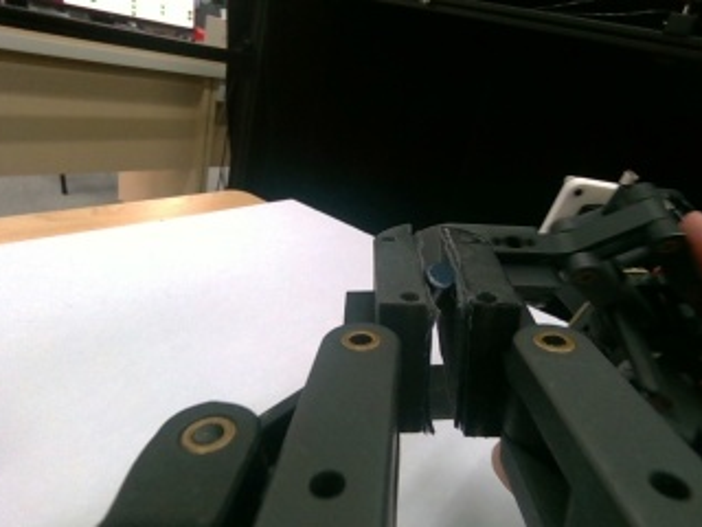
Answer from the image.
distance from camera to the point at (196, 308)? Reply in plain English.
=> Estimated at 1.2 feet.
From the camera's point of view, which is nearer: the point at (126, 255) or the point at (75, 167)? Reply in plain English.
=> The point at (126, 255), it seems.
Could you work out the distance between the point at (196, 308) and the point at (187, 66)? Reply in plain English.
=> Close to 5.1 feet.
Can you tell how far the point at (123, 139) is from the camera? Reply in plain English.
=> 5.5 feet from the camera.
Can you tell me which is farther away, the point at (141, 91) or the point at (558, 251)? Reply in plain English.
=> That would be the point at (141, 91).
